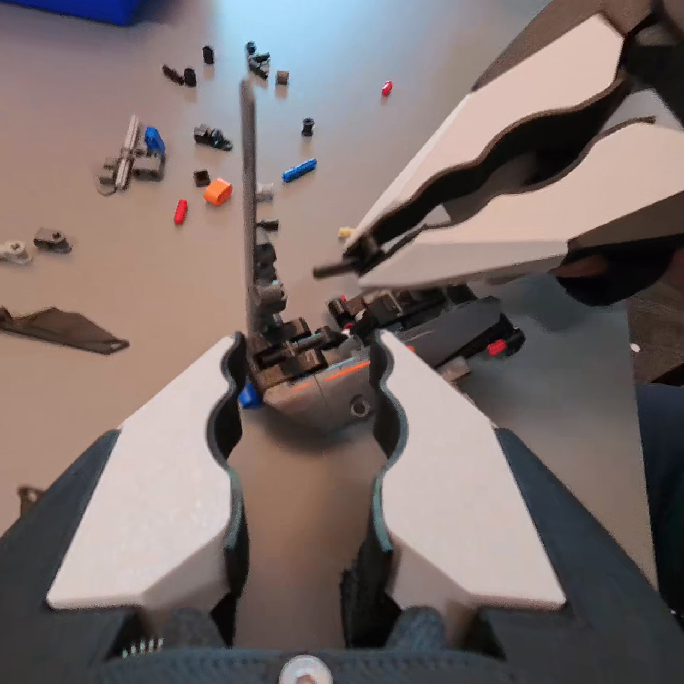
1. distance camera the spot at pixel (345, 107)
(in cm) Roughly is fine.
31
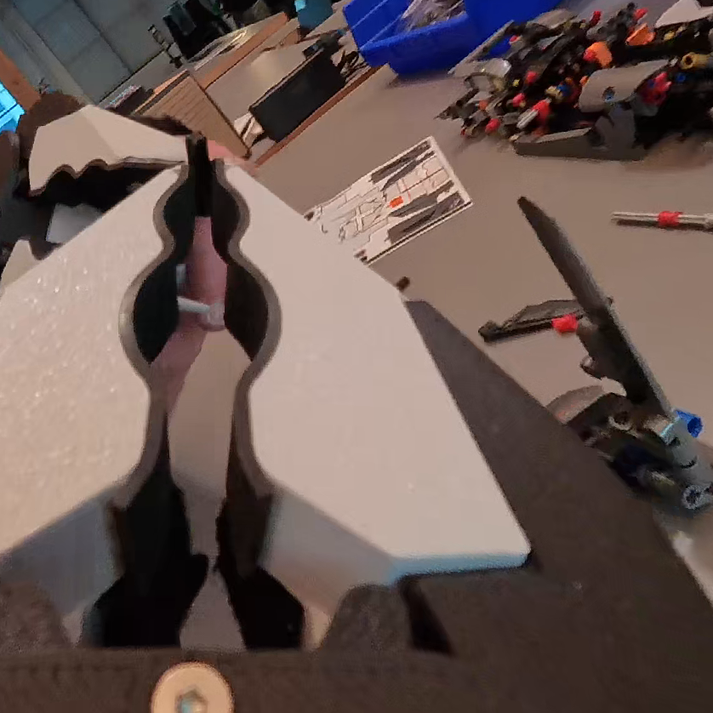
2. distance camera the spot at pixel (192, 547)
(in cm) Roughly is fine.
37
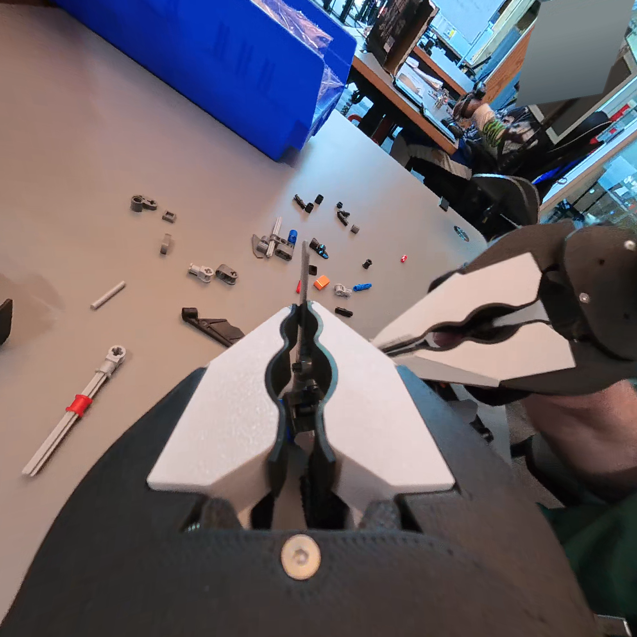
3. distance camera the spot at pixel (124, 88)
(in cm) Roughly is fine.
29
